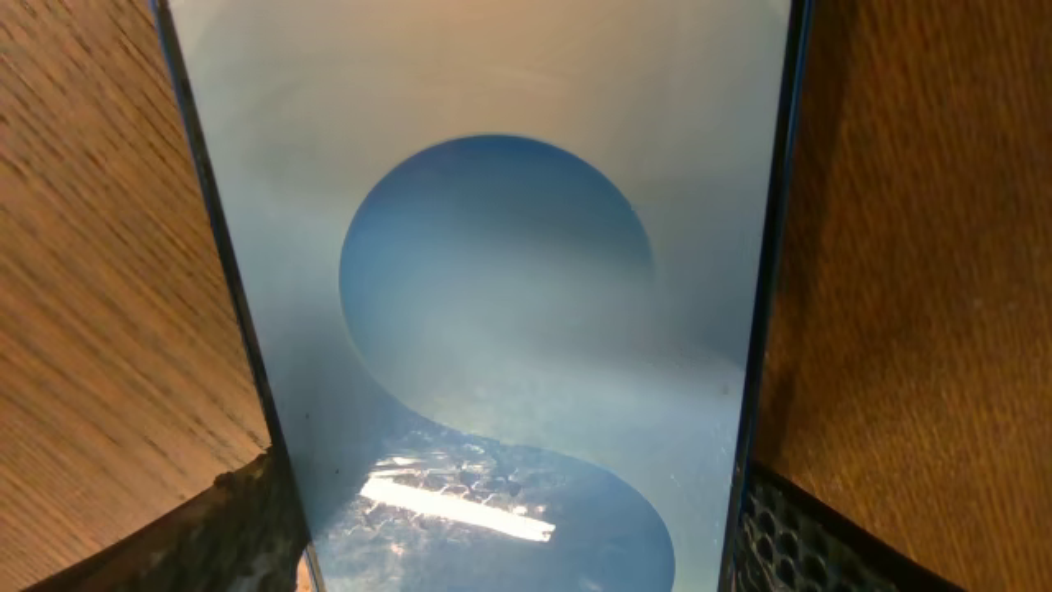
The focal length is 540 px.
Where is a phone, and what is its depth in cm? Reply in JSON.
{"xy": [495, 165], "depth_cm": 7.2}
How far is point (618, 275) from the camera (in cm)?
7.7
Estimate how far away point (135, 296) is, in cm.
8.8
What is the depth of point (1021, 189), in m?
0.081
